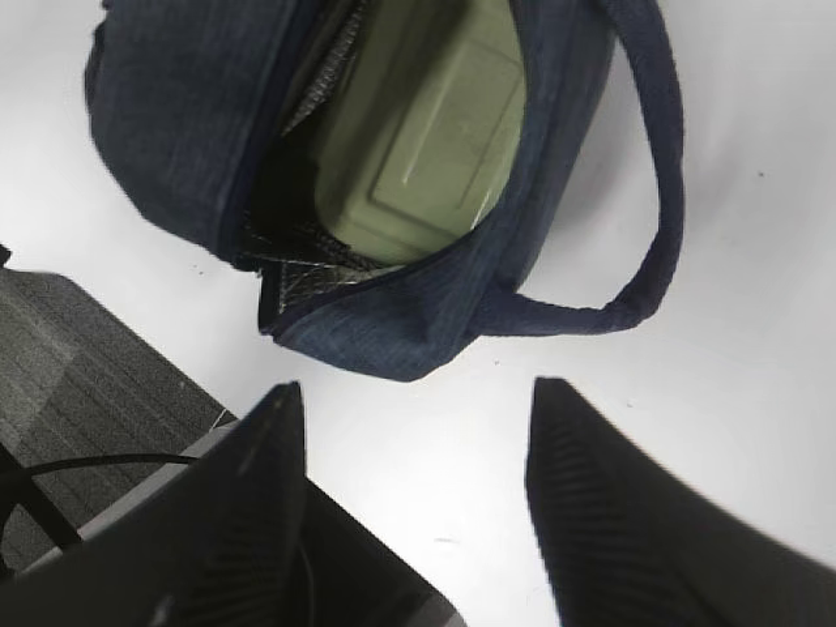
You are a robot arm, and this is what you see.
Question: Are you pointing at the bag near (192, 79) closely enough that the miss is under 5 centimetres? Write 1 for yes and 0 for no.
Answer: 0

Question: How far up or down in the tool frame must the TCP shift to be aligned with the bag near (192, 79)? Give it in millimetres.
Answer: In the tool frame, the vertical correction needed to align with the bag near (192, 79) is 51 millimetres up.

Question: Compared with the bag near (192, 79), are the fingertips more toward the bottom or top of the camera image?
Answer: The fingertips are nearer the bottom of the camera image than the bag near (192, 79).

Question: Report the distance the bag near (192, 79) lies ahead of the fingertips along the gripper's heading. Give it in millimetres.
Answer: The along-axis distance from the fingertips to the bag near (192, 79) works out to 106 millimetres.

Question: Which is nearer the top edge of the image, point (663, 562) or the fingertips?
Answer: The fingertips are nearer the top of the image than point (663, 562).

